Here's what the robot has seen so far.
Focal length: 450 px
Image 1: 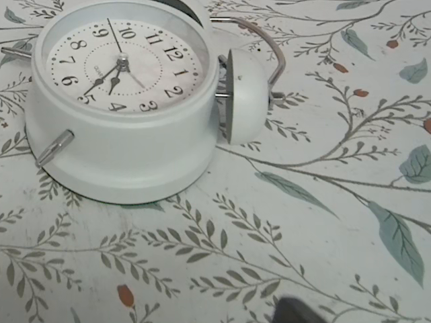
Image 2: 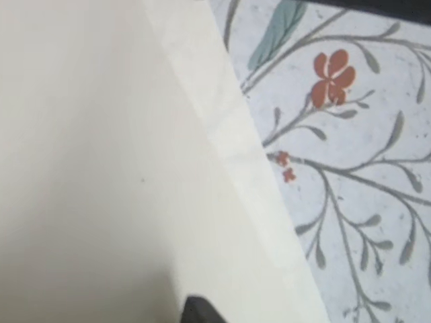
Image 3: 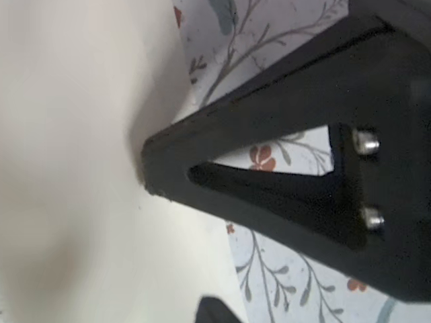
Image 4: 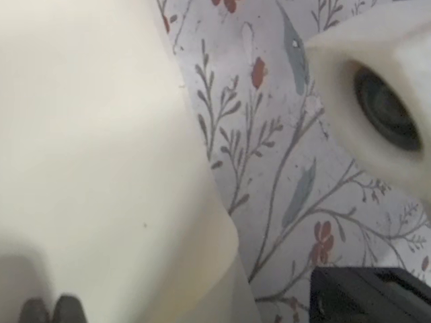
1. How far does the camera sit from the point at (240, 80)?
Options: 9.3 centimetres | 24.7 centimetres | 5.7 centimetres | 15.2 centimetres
15.2 centimetres
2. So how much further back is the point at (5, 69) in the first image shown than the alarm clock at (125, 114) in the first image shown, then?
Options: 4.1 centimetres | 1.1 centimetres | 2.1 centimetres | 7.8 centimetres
7.8 centimetres
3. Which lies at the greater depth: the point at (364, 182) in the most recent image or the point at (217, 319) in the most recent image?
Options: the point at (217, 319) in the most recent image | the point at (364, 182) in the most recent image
the point at (364, 182) in the most recent image
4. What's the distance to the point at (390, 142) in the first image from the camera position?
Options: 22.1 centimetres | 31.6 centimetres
31.6 centimetres
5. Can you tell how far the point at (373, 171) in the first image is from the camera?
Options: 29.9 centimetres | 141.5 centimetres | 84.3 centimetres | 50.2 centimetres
29.9 centimetres
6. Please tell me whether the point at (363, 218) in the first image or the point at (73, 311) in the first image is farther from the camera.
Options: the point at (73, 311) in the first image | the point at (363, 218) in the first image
the point at (363, 218) in the first image
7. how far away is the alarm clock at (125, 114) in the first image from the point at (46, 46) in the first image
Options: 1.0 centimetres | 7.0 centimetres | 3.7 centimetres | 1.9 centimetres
7.0 centimetres
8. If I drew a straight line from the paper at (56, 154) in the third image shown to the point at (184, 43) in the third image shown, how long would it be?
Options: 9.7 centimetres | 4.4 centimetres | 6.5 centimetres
6.5 centimetres
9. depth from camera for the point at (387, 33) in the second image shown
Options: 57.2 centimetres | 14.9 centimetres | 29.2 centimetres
14.9 centimetres
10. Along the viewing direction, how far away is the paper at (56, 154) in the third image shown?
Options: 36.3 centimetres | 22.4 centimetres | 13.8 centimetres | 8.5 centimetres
13.8 centimetres
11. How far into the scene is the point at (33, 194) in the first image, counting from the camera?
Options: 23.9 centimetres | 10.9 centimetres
23.9 centimetres
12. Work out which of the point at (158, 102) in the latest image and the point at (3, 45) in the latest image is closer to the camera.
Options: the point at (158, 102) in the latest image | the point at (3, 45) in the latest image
the point at (3, 45) in the latest image
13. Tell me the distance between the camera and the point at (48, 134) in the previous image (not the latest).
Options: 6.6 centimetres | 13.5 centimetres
13.5 centimetres
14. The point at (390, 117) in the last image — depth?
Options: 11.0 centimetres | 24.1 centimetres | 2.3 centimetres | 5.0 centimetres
11.0 centimetres
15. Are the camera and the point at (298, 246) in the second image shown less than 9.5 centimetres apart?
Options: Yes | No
No
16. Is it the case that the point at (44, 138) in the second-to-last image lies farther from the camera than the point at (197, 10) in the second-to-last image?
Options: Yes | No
No
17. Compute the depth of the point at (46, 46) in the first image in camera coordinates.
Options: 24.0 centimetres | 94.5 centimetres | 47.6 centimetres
24.0 centimetres
